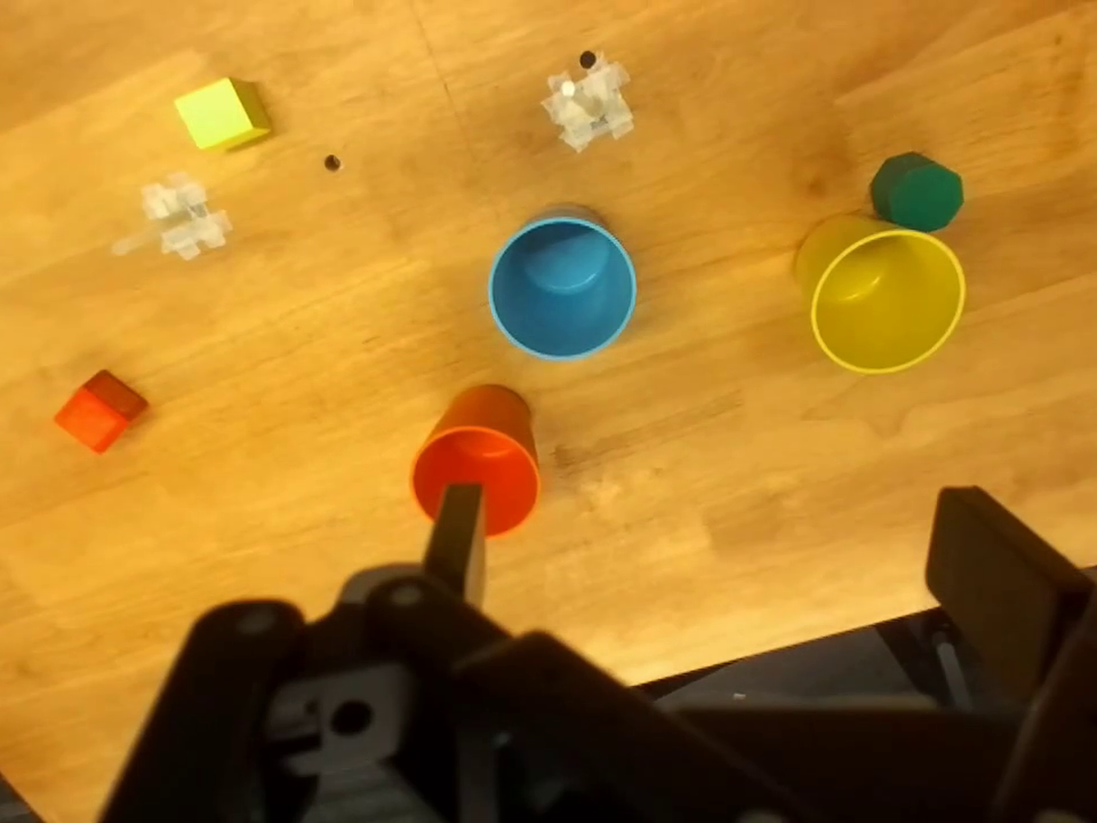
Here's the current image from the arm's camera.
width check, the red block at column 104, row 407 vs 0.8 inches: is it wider Yep
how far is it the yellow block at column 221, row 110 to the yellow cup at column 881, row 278 15.5 inches
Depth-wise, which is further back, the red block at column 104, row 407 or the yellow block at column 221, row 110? The red block
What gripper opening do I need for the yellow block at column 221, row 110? 1.6 inches
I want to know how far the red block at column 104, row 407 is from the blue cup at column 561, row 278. 12.1 inches
